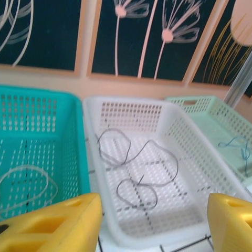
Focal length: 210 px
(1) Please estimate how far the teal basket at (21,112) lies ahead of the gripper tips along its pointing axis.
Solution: about 33.6 cm
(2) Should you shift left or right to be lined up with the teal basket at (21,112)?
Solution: left
